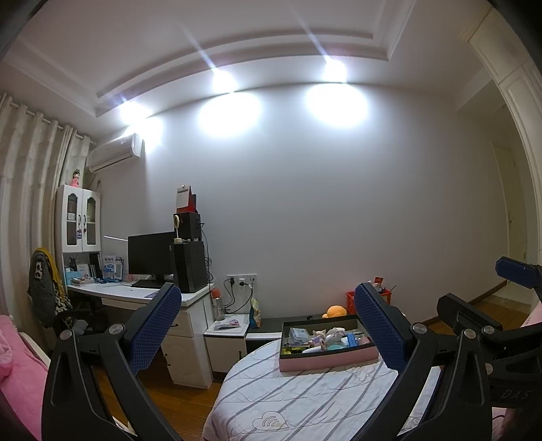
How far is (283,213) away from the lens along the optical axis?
166.4cm

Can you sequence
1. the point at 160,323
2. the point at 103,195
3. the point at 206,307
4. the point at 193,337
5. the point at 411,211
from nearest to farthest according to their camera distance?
1. the point at 160,323
2. the point at 193,337
3. the point at 206,307
4. the point at 411,211
5. the point at 103,195

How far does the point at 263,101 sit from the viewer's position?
1.775 m

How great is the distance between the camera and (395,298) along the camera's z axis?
150.8 cm

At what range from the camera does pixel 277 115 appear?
5.731ft

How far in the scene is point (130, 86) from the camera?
140.2 centimetres

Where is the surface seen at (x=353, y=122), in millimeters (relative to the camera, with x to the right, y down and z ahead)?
(819, -942, 1674)

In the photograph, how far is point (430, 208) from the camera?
153.4cm

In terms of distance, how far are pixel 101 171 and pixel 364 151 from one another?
292.8 cm

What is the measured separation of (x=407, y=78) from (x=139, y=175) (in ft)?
10.052

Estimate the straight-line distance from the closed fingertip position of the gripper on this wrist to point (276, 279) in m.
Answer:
1.553

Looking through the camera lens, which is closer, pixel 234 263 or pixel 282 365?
pixel 282 365

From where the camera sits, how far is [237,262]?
1.669 metres

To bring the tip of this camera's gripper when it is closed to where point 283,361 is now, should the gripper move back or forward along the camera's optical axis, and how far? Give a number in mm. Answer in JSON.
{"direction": "forward", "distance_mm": 328}

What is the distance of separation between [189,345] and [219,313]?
0.422 metres

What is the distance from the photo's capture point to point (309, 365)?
1.472 feet

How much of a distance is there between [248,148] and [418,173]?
5.369 ft

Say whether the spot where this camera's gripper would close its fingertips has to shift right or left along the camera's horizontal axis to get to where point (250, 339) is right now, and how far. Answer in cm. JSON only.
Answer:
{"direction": "left", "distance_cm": 10.3}

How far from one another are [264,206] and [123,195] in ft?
5.077

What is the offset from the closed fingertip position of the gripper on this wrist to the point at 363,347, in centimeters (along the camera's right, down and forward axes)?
(26.0, 29.4, 30.5)

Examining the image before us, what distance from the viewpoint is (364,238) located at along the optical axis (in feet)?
5.201

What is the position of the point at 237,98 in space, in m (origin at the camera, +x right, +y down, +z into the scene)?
(-0.283, -1.248, 1.808)

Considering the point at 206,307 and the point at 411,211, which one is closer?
the point at 206,307

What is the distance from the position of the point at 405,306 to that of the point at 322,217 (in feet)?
3.809

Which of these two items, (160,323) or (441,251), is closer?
(160,323)

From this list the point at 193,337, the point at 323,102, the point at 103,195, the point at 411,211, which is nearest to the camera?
the point at 193,337

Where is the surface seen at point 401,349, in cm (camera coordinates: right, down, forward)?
(5.7, 5.3, 6.2)
